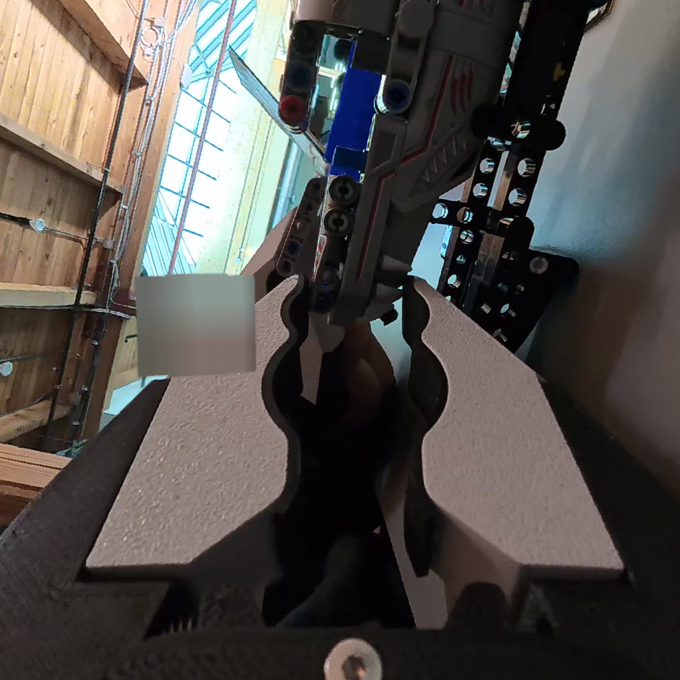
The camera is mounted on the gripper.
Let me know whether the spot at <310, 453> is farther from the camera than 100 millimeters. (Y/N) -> Y
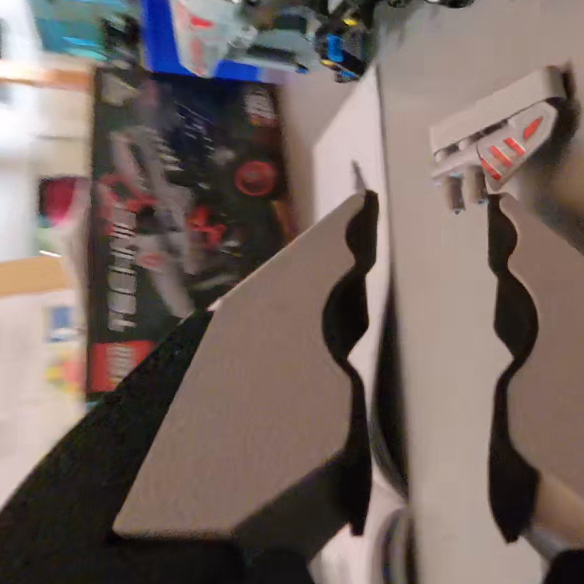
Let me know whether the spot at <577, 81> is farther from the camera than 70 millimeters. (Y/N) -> Y
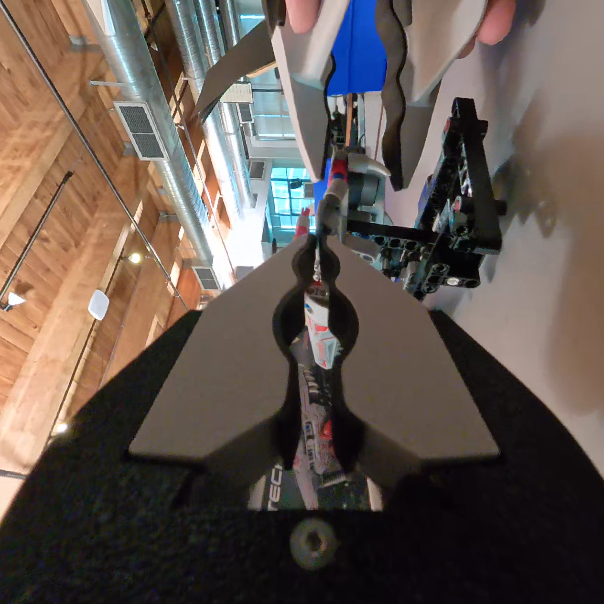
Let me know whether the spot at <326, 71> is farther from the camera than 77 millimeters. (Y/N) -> Y
